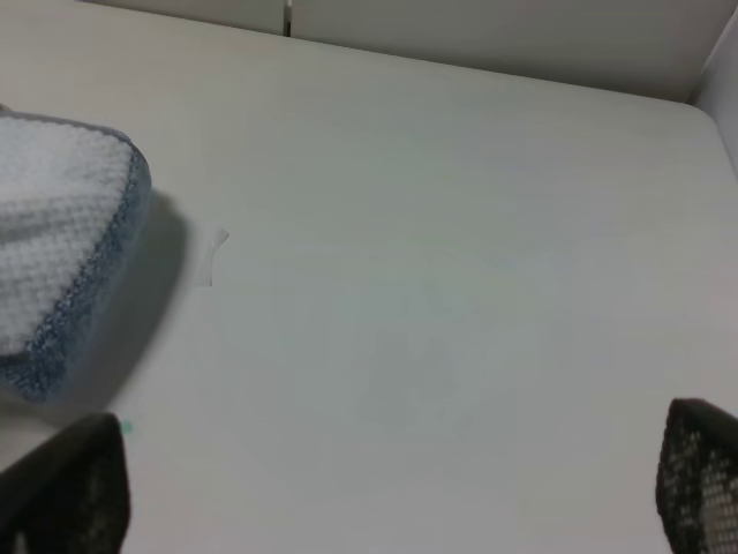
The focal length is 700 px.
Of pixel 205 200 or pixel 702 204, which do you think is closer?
pixel 205 200

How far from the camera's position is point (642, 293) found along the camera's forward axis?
51.6cm

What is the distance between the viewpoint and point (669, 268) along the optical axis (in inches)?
21.14

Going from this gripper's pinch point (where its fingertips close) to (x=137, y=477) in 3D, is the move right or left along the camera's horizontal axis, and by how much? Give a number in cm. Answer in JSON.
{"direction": "left", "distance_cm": 12.5}

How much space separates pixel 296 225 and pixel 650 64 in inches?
15.59

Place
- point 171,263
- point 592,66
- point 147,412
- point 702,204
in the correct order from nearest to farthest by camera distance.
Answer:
1. point 147,412
2. point 171,263
3. point 702,204
4. point 592,66

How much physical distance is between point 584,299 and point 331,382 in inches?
7.76

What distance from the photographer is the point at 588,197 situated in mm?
575

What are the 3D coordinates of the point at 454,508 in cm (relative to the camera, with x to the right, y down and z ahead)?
(4.7, 12.6, 38.8)

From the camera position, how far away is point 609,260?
533mm

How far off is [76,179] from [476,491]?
289 mm

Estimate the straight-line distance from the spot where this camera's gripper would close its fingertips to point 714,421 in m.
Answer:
0.053

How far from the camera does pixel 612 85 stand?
0.694 meters

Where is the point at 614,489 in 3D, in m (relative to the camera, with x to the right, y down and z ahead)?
(0.141, 0.122, 0.410)

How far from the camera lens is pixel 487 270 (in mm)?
507

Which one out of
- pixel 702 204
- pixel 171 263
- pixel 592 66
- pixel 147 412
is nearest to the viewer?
pixel 147 412

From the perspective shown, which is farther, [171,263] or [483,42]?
[483,42]

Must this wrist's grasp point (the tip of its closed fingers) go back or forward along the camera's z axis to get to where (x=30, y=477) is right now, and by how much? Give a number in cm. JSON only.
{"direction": "back", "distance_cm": 2.4}

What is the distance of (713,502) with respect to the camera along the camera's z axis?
4.42 inches

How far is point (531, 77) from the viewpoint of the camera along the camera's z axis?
2.264 feet

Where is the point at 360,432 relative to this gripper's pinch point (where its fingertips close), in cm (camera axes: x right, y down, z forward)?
(-0.8, 6.0, 28.9)

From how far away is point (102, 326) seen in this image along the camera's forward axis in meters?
0.430

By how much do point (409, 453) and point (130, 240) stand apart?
0.209 meters

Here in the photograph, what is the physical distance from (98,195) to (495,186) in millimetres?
303

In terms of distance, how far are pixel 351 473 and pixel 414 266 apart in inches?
6.48

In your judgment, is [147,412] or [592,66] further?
[592,66]

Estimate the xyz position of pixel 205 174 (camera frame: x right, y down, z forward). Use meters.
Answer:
(-0.122, -0.077, 0.526)
